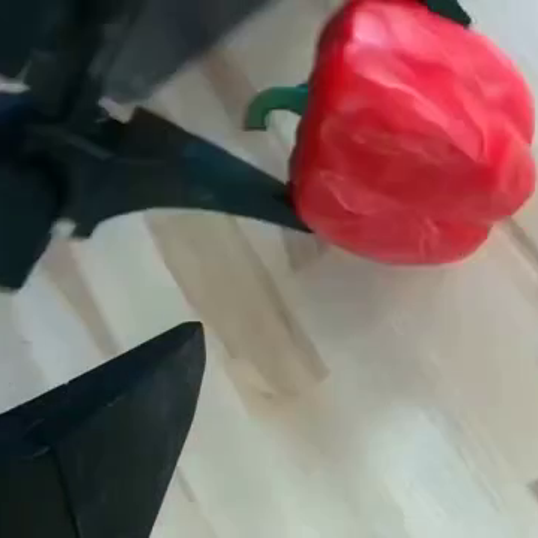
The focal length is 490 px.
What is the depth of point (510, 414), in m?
0.199
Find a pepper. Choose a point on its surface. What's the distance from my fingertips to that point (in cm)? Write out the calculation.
Where the fingertips would meet: pixel (388, 353), depth ≈ 10.9 cm
Pepper: pixel (414, 171), depth ≈ 13.6 cm
Forward = object depth - fingertip depth = 13.6 - 10.9 = 2.7 cm
Right of the fingertips ≈ 1.0 cm
Down from the fingertips ≈ -4.6 cm
Distance = sqrt(forward^2 + right^2 + down^2) = sqrt(2.7^2 + 1.0^2 + (-4.6)^2) = 5.4 cm
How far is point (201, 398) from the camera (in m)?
0.233
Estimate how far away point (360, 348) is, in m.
0.218
